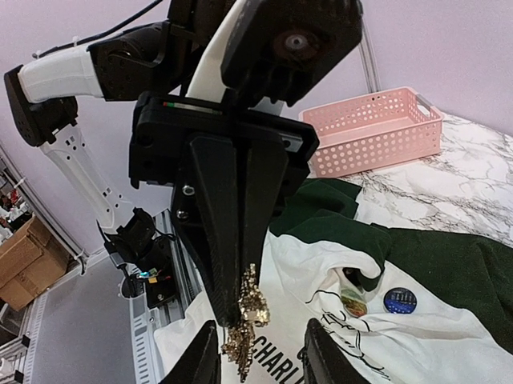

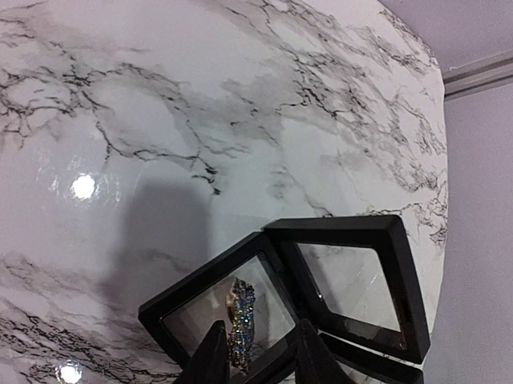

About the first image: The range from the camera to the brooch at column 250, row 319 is 8.1 cm.
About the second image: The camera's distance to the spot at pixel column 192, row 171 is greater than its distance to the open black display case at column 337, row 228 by 3.3 cm.
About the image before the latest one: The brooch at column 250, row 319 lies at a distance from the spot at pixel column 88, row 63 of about 24.3 cm.
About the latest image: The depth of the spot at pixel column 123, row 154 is 10.7 cm.
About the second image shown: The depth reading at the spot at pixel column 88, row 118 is 10.0 cm.
